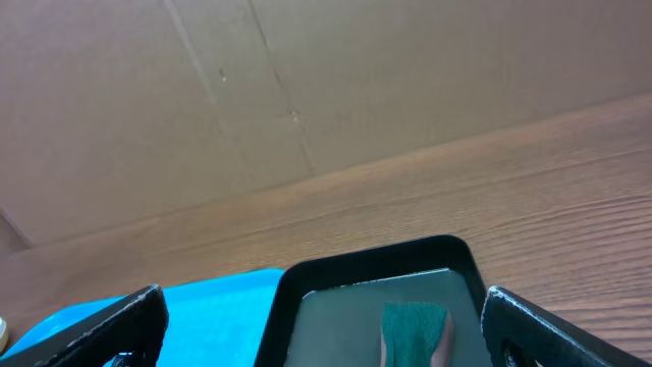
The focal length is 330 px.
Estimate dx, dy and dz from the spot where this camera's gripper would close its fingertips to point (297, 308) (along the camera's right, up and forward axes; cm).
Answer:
(-2.6, -9.7, 25.1)

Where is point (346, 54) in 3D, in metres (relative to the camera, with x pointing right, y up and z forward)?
(0.040, 0.215, 0.555)

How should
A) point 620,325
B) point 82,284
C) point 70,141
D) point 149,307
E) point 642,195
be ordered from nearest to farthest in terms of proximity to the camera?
1. point 149,307
2. point 620,325
3. point 642,195
4. point 82,284
5. point 70,141

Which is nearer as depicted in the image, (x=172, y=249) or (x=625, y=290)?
(x=625, y=290)

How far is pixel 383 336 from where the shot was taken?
0.261m

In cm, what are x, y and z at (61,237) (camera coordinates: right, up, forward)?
(-67.4, -14.1, 84.3)

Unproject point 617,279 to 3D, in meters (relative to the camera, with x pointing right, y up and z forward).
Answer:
(0.238, -0.079, 0.264)

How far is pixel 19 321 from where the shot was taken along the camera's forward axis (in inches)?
21.16

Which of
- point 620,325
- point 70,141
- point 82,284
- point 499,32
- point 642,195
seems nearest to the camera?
point 620,325

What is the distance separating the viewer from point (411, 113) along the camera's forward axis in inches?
22.98

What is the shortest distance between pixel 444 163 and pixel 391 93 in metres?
0.152

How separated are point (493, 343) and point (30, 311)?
0.735m

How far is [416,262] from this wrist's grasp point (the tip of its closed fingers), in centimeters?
25.6

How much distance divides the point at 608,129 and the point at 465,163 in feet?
0.624

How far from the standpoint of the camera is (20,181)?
78.0 cm

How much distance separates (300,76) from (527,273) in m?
0.453

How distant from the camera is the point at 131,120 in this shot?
666 mm

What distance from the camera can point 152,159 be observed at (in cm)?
70.0

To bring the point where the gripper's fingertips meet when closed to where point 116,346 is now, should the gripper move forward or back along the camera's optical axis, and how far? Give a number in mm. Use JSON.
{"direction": "back", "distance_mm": 21}

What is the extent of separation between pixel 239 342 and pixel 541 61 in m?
0.589

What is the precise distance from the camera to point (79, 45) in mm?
613

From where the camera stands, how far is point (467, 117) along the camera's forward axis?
57.3 cm

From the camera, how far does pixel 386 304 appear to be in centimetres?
29.6

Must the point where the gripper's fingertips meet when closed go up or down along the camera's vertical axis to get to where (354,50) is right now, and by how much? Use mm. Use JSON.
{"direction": "up", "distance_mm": 255}

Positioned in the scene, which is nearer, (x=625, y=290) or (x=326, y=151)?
(x=625, y=290)

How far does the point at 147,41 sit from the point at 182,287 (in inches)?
17.43
